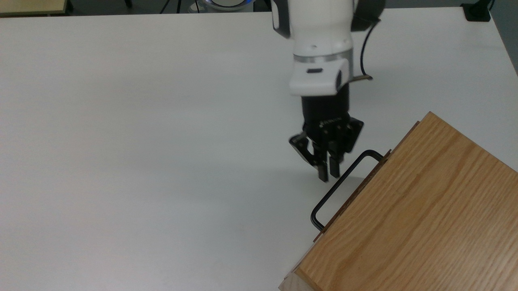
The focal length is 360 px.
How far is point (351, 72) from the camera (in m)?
0.532
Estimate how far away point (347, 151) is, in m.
0.618
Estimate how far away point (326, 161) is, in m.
0.608
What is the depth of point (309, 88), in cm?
48.3
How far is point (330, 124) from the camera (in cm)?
58.3
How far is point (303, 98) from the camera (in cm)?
56.5
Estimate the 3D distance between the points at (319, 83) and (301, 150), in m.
0.136
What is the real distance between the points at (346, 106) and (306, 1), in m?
0.170
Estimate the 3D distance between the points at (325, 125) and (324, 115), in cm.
3.7
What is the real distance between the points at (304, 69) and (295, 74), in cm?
1.6
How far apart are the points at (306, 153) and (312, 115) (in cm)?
6.5
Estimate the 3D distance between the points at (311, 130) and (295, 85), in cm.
10.8
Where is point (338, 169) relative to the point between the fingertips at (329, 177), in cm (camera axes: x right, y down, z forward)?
1.4, -1.5, -1.3
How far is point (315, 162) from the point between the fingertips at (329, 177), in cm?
6.1
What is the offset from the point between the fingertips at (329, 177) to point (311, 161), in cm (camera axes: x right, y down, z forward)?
-3.8, -3.2, -4.7
